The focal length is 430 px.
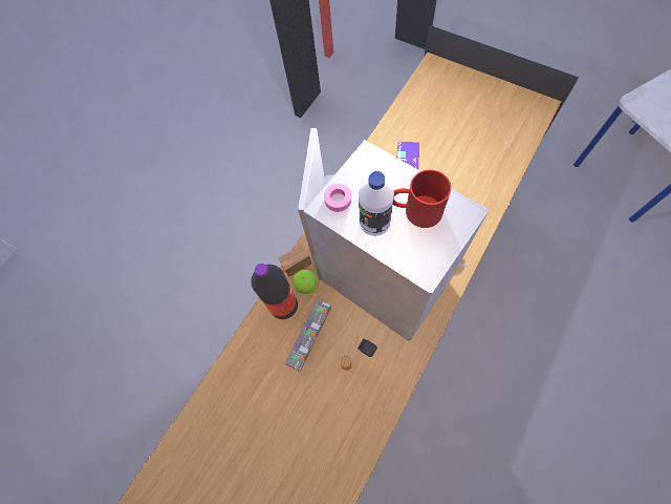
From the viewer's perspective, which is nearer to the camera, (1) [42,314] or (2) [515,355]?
(2) [515,355]

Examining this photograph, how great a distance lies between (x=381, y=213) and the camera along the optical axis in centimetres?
79.3

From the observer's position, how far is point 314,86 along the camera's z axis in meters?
2.42

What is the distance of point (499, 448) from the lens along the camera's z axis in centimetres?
172.4

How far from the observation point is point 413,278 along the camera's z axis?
0.84 m

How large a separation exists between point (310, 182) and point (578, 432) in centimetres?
156.5

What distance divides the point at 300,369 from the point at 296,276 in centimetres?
26.7

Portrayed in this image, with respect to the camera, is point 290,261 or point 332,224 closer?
point 332,224

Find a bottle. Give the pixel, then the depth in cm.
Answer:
(274,291), 107.1 cm

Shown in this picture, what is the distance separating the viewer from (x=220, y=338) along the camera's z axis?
1.98 metres

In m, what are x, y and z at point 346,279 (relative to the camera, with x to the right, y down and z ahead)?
(0.029, 0.074, 1.134)

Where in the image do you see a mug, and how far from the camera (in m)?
(426, 191), 0.888 m

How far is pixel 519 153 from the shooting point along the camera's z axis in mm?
1467

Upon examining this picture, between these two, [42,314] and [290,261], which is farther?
[42,314]

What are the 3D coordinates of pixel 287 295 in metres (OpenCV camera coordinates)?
(-0.129, 0.118, 1.154)

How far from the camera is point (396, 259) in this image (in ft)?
2.81

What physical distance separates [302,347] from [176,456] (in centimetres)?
44.5

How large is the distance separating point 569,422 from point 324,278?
125.7cm

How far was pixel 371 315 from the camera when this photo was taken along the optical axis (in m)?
1.27
